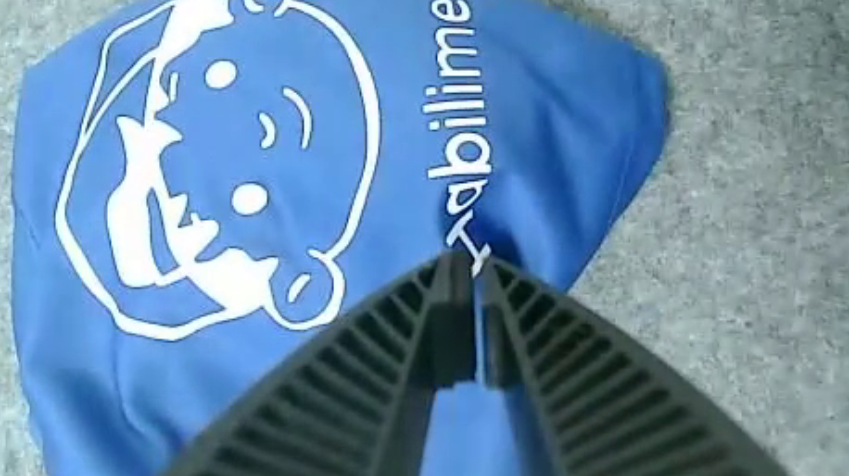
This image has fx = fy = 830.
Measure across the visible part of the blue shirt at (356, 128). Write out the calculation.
Physical size ≈ 22.7 cm
Edge pixels: (13, 301), (573, 20)
Size in the image = √((573 - 13)² + (301 - 20)²) = 627 px
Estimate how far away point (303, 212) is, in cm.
26.9
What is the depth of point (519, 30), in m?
0.287
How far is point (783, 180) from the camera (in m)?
0.299
